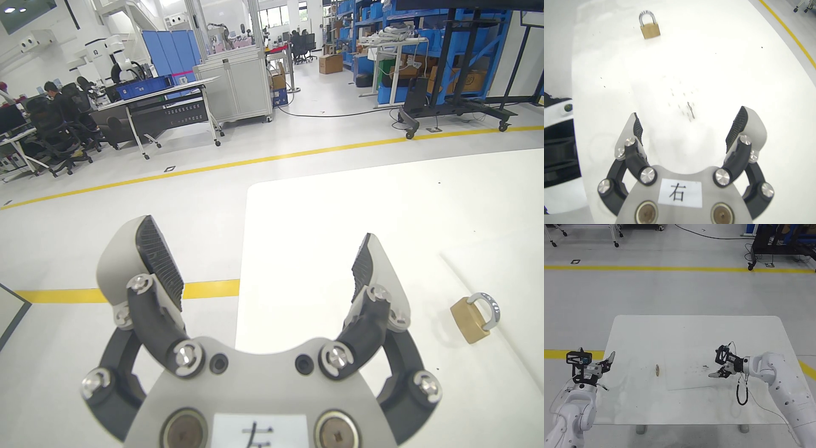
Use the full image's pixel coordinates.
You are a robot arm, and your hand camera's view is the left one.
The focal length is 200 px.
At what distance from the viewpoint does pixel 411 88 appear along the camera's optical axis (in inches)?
78.80

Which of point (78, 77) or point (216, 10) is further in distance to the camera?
point (78, 77)

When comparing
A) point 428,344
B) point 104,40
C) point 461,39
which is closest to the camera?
point 428,344

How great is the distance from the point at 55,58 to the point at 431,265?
7189mm

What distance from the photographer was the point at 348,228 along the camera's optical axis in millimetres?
371

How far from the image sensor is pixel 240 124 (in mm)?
3262

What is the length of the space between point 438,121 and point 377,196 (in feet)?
8.72

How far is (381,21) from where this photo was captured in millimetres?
2999

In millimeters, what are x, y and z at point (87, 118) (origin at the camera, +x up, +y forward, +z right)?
(1842, 3307, -3055)

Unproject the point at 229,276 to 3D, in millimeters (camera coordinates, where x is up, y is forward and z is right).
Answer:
(-321, 1236, -207)

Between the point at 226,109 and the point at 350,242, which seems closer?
the point at 350,242

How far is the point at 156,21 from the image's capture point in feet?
16.93

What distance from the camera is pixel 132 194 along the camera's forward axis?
7.248 feet

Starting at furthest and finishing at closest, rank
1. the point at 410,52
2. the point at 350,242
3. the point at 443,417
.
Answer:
the point at 410,52
the point at 350,242
the point at 443,417

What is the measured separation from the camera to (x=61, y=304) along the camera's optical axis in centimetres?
132.2

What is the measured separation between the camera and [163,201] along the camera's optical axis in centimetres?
198.4

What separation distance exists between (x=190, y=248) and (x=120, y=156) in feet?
9.46

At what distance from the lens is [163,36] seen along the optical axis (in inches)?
151.45

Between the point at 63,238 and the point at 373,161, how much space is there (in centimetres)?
305.5

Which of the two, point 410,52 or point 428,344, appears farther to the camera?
point 410,52

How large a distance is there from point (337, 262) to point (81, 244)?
227.3cm

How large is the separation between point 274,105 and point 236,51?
1.30 meters

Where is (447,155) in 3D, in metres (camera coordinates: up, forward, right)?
(0.595, 1.658, 1.584)
